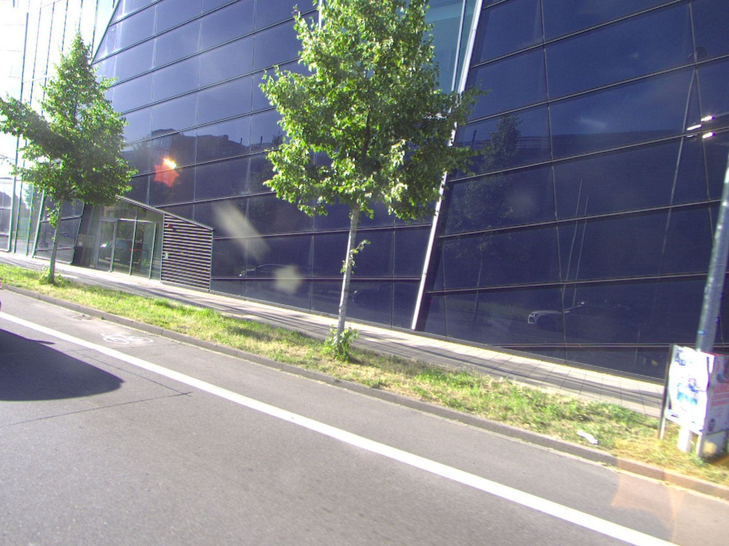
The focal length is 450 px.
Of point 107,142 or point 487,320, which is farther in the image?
point 107,142

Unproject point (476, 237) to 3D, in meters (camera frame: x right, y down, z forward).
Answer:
(2.75, -0.83, 11.28)

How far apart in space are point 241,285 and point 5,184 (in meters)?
18.5

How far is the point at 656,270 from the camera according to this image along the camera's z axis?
950cm

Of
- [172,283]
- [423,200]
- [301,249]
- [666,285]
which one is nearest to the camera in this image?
[423,200]

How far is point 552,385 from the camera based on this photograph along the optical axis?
788cm

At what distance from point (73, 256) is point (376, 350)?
58.2 ft

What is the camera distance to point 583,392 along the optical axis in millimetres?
7710

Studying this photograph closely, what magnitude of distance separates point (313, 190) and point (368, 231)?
5.62 meters

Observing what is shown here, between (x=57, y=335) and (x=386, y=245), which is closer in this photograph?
(x=57, y=335)

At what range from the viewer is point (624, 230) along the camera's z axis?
32.3 feet

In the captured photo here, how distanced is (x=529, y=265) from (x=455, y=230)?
1.94 m

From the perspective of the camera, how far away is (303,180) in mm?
7099

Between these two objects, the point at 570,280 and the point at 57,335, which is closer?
the point at 57,335

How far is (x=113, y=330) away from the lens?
814 cm

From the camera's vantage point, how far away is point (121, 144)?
42.3 ft

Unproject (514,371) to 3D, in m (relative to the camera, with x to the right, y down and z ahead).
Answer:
(2.86, 1.82, 8.75)

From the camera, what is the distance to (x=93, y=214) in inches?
798

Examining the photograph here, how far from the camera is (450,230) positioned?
11.6m

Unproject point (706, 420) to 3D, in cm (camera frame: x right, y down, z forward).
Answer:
(380, 159, 517)

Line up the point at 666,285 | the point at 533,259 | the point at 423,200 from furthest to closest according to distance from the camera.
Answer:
the point at 533,259, the point at 666,285, the point at 423,200

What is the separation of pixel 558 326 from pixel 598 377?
4.59ft

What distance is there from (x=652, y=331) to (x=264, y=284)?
10460mm
